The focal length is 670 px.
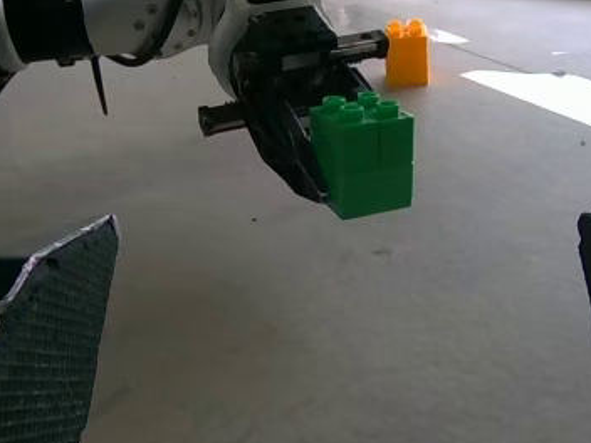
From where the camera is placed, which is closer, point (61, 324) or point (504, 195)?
point (61, 324)

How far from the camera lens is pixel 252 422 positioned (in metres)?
0.23

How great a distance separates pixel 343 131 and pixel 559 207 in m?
0.14

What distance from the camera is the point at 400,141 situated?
24.7 cm

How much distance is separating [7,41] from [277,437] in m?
0.26

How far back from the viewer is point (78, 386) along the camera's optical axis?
8.6 cm

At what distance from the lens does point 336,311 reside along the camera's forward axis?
0.27 meters

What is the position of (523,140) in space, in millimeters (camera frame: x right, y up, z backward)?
(132, 47, -383)

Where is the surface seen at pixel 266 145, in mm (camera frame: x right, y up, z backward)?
(-13, 33, -285)

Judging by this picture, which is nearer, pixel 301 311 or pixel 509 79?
pixel 301 311

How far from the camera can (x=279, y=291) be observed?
287 mm

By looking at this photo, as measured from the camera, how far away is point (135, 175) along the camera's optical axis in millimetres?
379

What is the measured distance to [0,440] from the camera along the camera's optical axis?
2.64 inches

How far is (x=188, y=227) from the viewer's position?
333 mm

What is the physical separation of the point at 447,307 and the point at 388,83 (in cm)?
26.0

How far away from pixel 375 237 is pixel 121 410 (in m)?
0.14

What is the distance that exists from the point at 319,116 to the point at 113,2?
16.0 cm

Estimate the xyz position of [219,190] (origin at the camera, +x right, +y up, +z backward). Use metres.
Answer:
(-0.041, 0.017, -0.359)

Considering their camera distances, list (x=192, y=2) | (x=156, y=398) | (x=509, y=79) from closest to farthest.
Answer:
(x=156, y=398), (x=192, y=2), (x=509, y=79)

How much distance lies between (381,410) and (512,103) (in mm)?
274

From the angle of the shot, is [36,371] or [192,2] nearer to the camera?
[36,371]

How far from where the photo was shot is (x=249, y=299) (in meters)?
0.28

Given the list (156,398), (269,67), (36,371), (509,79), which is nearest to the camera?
(36,371)
